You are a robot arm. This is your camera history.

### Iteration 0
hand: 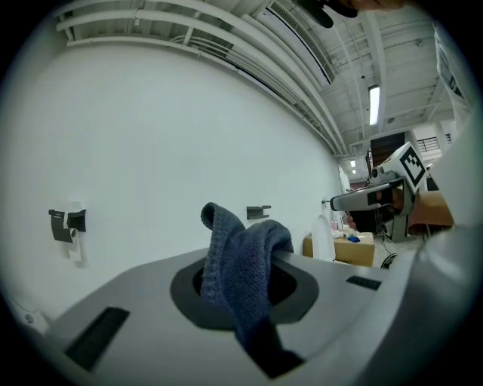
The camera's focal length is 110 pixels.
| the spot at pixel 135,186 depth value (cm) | 43 |
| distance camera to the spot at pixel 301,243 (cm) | 123 |
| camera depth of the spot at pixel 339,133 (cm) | 198 |

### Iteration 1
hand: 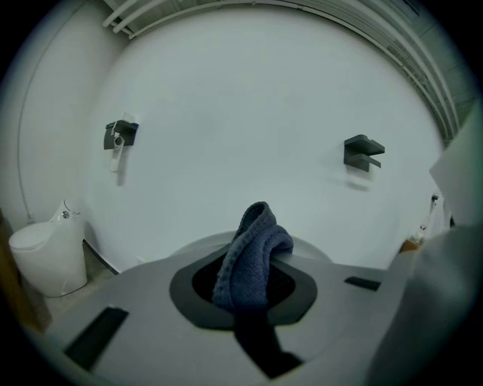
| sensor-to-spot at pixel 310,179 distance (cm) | 37 |

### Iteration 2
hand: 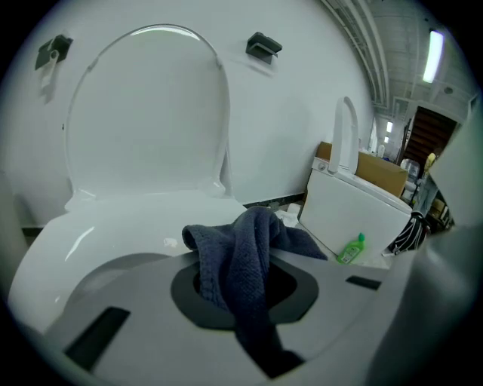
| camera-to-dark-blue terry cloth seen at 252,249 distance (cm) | 7 |
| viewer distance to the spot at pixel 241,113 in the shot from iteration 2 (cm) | 52 |
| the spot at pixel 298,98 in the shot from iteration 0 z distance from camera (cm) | 130 |
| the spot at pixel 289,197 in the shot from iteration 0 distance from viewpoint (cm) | 116 |
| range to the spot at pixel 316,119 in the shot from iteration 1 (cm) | 35 |
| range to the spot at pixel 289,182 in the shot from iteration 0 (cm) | 120 |
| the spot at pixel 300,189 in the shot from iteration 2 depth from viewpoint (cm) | 109 |
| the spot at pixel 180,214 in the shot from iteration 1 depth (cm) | 42 |
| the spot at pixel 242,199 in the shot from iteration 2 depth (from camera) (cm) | 79 |
